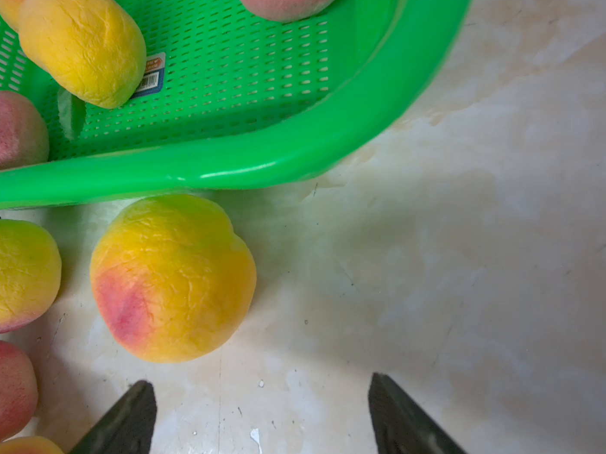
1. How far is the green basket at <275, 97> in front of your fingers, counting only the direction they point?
14.9 centimetres
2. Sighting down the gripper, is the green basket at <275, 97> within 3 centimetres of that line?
no
